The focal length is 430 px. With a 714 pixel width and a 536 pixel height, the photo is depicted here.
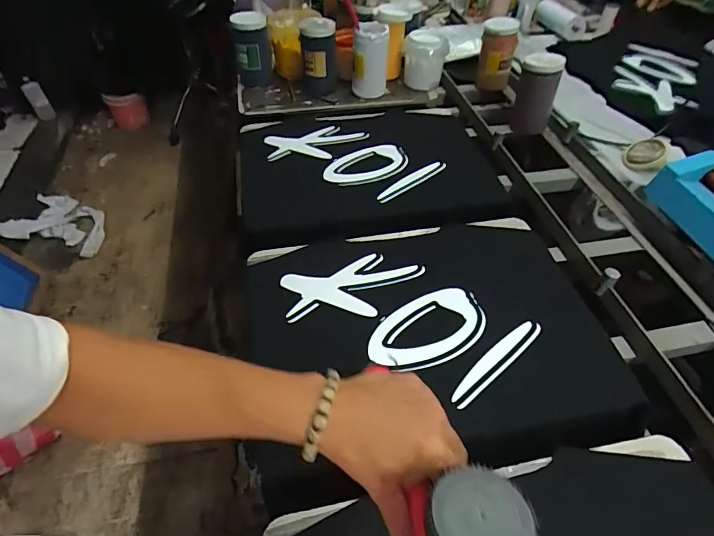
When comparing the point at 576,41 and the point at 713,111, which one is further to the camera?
the point at 576,41

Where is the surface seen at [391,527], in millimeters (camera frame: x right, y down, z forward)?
(27, 204, 339)

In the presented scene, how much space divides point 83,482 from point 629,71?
6.292ft

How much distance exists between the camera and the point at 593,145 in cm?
100.4

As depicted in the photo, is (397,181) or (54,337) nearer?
(54,337)

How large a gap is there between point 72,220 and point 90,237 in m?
0.16

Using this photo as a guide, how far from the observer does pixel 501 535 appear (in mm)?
261

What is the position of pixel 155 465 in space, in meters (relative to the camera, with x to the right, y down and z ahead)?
(-0.586, 0.574, 1.253)

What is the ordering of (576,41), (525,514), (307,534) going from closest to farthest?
(525,514), (307,534), (576,41)

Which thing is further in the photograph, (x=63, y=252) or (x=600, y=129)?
(x=63, y=252)

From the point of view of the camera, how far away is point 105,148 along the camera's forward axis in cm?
249.2

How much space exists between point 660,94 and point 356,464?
1.23m

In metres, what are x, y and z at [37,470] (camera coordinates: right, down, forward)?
(-0.952, 0.602, 1.284)

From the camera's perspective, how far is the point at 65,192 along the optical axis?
2093 millimetres

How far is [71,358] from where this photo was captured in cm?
33.8

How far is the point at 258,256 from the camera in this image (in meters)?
0.80

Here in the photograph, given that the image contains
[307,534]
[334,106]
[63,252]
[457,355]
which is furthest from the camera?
[63,252]

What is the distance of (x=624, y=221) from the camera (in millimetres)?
963

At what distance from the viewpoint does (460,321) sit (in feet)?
2.29

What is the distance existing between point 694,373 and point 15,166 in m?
2.94

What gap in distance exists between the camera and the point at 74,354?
1.107ft

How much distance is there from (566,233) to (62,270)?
187.3 centimetres

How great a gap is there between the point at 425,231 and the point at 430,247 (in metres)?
0.03
